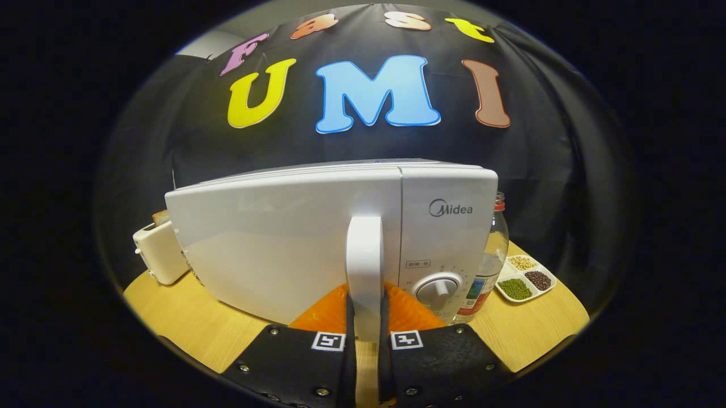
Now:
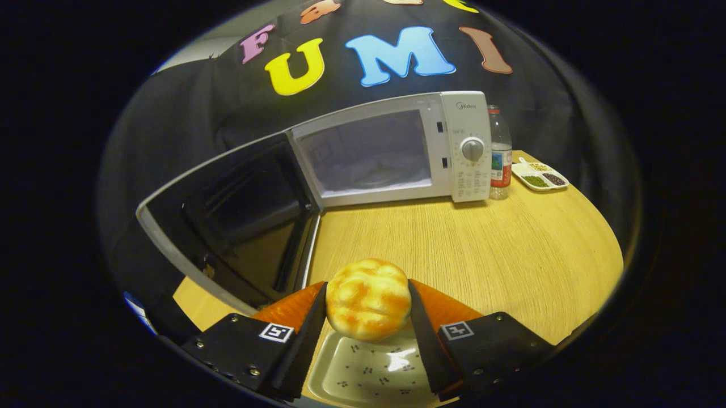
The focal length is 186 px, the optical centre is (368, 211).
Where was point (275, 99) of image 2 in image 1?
[225, 129]
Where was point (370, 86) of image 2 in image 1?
[325, 133]
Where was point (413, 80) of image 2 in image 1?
[380, 131]
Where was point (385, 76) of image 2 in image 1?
[348, 121]
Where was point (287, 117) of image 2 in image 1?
[229, 154]
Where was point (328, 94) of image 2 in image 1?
[274, 135]
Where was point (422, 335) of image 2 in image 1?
on the gripper
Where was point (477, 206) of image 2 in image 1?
hidden
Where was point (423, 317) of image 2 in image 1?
on the gripper
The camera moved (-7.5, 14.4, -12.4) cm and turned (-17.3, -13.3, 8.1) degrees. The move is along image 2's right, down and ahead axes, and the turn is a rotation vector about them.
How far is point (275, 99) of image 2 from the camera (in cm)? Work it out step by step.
Same point in image 1: (225, 129)
Lens distortion: too large to triangulate
Estimated depth: about 60.4 cm
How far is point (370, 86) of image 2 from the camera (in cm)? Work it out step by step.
Same point in image 1: (325, 133)
Lens distortion: too large to triangulate
Estimated depth: about 52.7 cm
